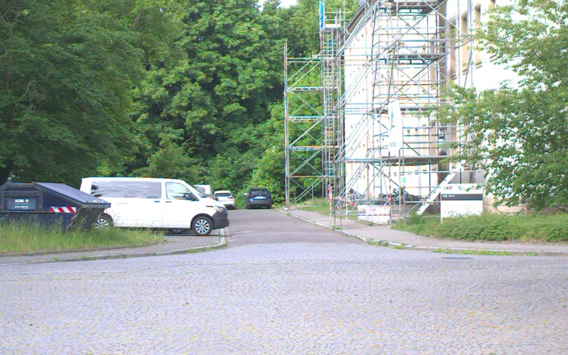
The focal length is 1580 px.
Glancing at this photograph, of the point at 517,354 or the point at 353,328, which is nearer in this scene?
the point at 517,354

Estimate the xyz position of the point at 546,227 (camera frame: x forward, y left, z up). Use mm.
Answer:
(39278, -6510, -1229)

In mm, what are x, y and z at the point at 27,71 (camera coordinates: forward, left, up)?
(70751, 11565, 4765)

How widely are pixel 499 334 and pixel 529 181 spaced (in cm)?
2648

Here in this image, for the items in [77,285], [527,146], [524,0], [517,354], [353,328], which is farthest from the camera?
[524,0]

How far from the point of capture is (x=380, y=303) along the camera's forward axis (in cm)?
1999

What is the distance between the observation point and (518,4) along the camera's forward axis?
4338cm

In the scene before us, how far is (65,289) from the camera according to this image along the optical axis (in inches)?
904

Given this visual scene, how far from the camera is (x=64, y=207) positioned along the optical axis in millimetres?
39971

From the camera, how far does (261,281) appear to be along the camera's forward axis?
24239 mm

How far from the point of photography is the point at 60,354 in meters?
14.1

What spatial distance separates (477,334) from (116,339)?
3658mm

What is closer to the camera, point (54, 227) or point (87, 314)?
point (87, 314)

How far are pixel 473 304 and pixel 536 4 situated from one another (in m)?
25.0

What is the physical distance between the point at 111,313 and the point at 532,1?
3199cm

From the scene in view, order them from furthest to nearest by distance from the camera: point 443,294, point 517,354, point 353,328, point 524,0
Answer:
1. point 524,0
2. point 443,294
3. point 353,328
4. point 517,354

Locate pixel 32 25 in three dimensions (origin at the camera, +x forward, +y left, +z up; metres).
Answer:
(70.76, 11.32, 6.82)

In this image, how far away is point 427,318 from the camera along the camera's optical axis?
1774cm

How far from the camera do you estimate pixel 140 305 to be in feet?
65.3

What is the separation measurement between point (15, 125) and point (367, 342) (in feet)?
181

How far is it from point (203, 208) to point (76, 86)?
69.5 ft

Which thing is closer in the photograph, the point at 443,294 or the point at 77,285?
the point at 443,294

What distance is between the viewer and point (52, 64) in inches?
2683
